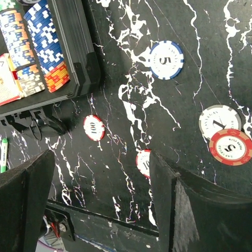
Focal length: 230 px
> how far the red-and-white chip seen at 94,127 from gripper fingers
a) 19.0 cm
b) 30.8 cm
a
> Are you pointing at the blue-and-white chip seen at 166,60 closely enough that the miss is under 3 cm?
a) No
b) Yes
a
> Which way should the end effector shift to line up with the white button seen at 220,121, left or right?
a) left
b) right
b
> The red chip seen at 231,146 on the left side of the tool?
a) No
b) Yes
a
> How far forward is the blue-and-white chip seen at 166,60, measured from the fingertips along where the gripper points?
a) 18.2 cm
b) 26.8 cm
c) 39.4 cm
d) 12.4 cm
d
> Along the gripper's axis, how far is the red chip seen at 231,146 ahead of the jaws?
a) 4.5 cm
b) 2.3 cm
a
